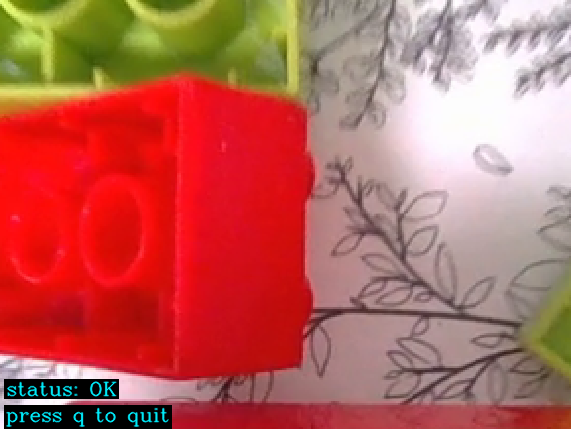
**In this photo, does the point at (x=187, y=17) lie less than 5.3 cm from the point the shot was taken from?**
No.

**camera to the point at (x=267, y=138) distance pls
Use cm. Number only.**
9.9

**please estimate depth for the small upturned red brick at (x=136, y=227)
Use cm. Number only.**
9.8

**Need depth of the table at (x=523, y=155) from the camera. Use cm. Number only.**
11.6

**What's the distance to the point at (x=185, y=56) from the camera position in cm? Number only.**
11.8

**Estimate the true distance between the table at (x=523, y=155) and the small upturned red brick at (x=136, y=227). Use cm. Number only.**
5.5

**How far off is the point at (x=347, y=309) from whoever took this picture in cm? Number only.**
11.7

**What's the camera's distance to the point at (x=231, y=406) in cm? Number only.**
9.4

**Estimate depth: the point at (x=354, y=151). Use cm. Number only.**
11.9

